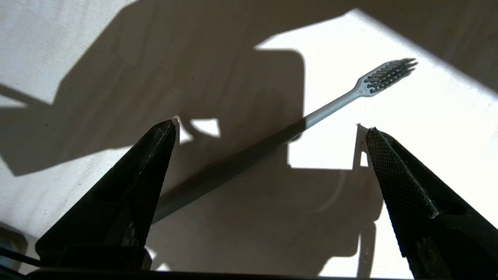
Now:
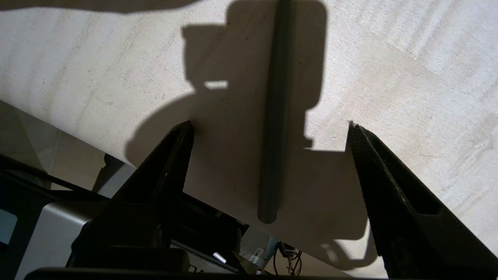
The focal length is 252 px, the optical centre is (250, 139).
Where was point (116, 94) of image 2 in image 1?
hidden
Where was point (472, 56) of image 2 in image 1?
hidden
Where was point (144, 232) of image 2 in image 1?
on the gripper
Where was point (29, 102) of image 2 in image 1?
[28, 228]
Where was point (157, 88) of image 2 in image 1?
hidden
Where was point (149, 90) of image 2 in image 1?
hidden
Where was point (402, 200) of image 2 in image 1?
on the gripper
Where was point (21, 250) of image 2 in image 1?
out of view
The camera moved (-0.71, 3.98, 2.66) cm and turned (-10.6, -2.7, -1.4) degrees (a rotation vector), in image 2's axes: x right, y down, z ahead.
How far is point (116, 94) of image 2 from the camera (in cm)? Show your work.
Match in image 1: hidden, so can't triangulate
Depth by eye ≈ 12.1 cm
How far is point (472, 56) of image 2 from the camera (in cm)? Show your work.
Match in image 1: hidden, so can't triangulate
Depth by eye ≈ 11.0 cm
